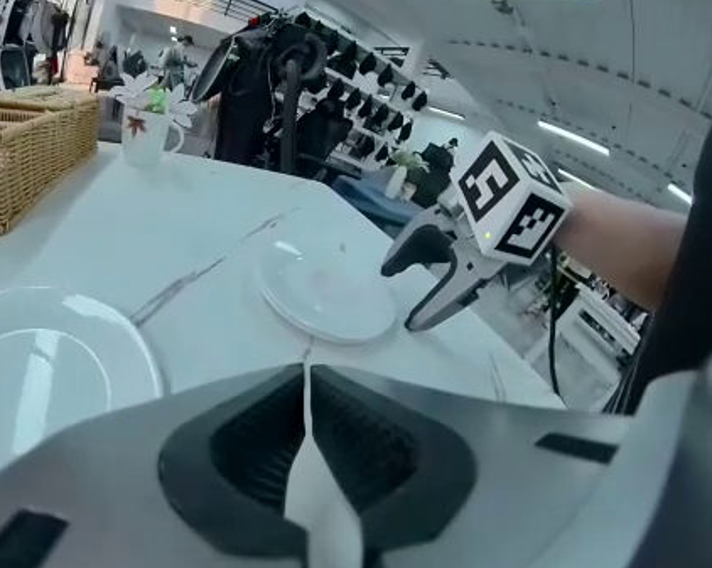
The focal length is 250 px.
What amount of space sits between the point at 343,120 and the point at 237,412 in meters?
2.26

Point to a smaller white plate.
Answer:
(29, 386)

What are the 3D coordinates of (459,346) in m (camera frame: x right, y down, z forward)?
(0.127, 0.077, 0.313)

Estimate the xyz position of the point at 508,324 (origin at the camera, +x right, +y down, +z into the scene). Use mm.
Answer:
(1579, 450, 2568)

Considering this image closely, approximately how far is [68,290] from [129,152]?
0.985 ft

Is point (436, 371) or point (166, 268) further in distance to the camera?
point (436, 371)

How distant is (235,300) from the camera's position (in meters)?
0.20

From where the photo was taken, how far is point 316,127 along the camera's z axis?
188.4 cm

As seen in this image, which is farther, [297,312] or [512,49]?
[512,49]

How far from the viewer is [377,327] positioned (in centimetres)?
25.6

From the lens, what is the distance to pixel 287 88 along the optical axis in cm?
57.1

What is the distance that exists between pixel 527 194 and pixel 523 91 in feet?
16.00

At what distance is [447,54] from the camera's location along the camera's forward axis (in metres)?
3.02

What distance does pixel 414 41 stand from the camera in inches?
115.04

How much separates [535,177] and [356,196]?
1.17 metres

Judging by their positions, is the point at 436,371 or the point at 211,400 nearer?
the point at 211,400

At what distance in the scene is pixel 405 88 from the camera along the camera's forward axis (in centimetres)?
262.3

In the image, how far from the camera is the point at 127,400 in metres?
0.10
